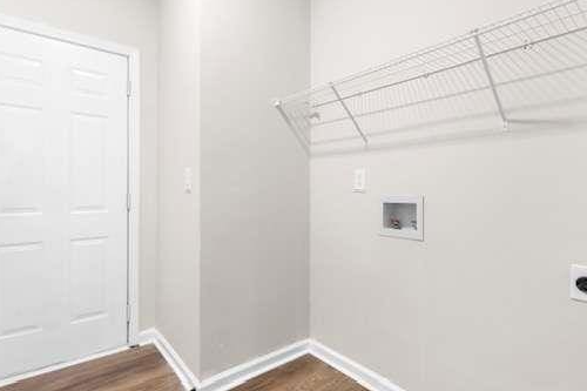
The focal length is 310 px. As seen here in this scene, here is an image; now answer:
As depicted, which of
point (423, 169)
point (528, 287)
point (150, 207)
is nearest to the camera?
point (528, 287)

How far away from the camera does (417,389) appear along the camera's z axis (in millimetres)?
1577

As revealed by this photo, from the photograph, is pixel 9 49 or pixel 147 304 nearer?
pixel 9 49

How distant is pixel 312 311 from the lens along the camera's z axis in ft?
7.08

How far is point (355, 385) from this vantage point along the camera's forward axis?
1781mm

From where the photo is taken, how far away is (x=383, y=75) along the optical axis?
169cm

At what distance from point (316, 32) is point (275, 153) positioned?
2.86 ft

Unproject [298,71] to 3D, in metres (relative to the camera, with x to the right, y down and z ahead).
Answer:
(0.03, -0.83, 2.07)

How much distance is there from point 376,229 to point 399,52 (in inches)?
36.8

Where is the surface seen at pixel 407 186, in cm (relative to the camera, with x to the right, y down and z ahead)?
(57, -5, 160)

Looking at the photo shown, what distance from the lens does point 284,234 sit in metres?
2.02

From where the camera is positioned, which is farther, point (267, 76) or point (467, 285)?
point (267, 76)

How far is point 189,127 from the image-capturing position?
5.81 ft

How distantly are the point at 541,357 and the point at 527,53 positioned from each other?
3.76 feet

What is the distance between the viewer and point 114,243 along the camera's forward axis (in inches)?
82.8

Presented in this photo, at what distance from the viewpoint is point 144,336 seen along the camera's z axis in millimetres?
2226

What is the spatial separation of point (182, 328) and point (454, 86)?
194 centimetres

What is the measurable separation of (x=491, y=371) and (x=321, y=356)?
1018mm

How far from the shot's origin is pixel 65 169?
1.91 meters

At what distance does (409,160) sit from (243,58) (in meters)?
1.10

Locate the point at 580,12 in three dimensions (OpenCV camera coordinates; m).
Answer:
(0.96, -0.62, 1.07)

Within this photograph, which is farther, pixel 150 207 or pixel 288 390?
pixel 150 207

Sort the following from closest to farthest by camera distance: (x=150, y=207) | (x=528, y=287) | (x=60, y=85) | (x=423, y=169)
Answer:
(x=528, y=287)
(x=423, y=169)
(x=60, y=85)
(x=150, y=207)
